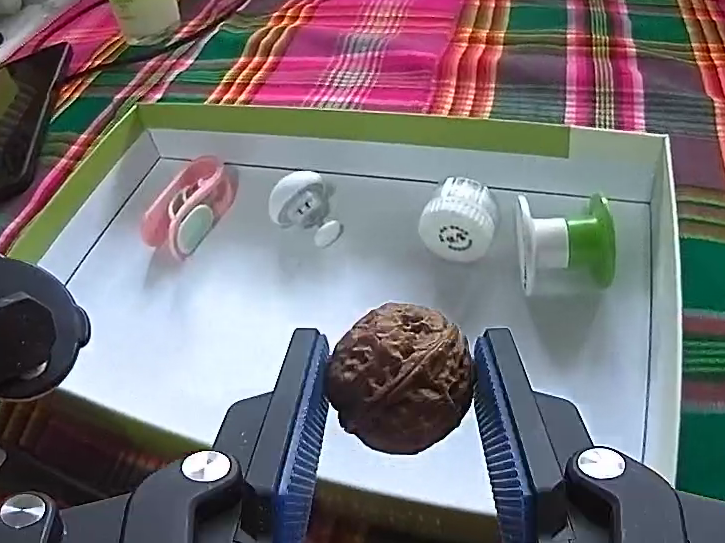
Input: is the wrinkled brown walnut at (401,373) over 4 centimetres wide
Write 1 for yes and 0 for no.
Output: 0
Input: distance between the wrinkled brown walnut at (401,373) and the pink clip at (201,193)?
Output: 16.8 centimetres
Input: What's the range from the camera to the pink clip at (201,193)?
Output: That's 25.2 centimetres.
Input: Give me the range from the camera to the wrinkled brown walnut at (401,373).
Output: It's 10.9 centimetres away.
